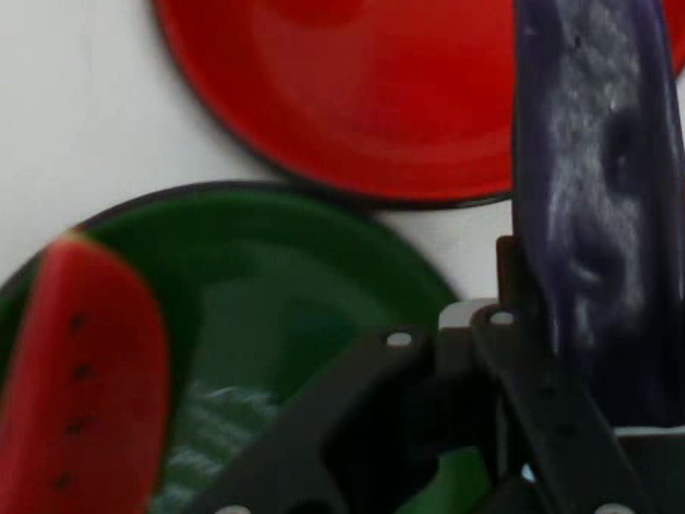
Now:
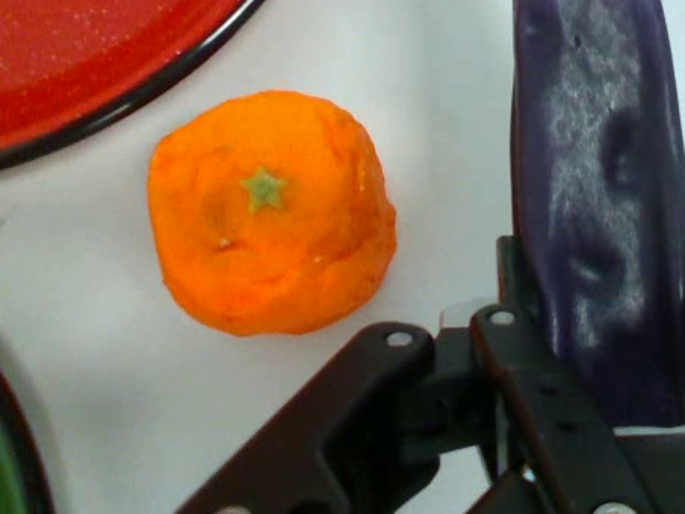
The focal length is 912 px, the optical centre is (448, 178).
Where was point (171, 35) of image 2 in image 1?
hidden
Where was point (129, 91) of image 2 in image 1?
hidden
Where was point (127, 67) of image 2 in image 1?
hidden
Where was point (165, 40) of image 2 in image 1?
hidden
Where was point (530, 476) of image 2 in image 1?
on the gripper
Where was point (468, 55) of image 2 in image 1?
out of view
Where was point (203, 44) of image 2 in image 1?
hidden
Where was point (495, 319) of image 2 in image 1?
on the gripper
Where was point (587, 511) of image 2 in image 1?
on the gripper
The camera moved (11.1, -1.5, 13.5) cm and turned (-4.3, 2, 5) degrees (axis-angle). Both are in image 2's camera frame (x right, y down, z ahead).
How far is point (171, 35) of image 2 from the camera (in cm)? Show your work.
In image 1: hidden, so can't triangulate
Depth by eye ≈ 23.9 cm
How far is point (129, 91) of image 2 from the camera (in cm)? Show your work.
In image 1: hidden, so can't triangulate
Depth by eye ≈ 22.5 cm
